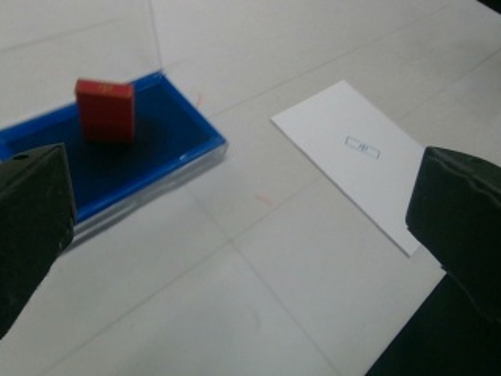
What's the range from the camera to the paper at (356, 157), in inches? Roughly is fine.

11 inches

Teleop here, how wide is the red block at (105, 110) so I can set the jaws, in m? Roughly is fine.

0.03 meters

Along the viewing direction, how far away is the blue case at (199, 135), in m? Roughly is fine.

0.25 meters

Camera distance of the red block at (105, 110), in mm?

204 millimeters

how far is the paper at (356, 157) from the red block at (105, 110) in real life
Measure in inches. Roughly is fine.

8 inches

